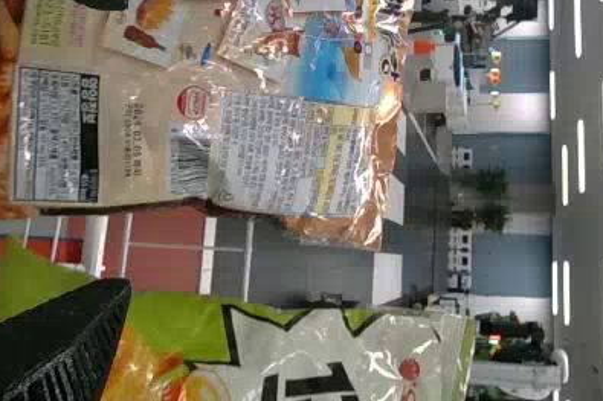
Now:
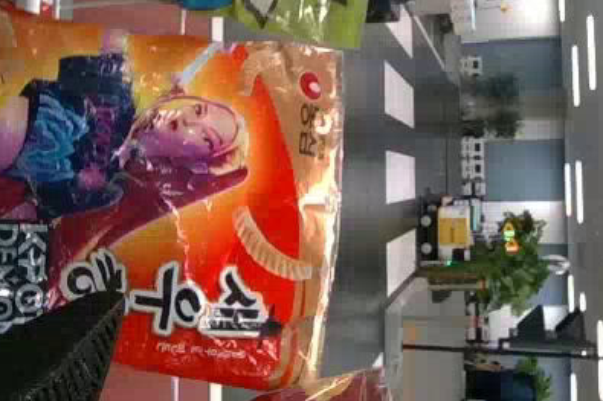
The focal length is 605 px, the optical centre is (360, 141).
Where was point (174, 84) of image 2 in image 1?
out of view
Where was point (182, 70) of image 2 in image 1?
out of view
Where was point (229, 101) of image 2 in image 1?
out of view
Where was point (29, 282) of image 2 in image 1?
out of view
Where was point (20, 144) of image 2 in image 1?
out of view
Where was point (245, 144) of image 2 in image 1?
out of view
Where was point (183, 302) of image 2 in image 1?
out of view
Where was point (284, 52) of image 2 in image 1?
out of view
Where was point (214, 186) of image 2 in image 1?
out of view
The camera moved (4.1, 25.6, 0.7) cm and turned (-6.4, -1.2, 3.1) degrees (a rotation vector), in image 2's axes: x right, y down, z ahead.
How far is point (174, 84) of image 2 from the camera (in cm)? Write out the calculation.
In image 1: out of view, so can't triangulate
Estimated depth ≈ 25.8 cm
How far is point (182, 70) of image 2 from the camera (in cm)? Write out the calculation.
In image 1: out of view, so can't triangulate
Estimated depth ≈ 26.2 cm
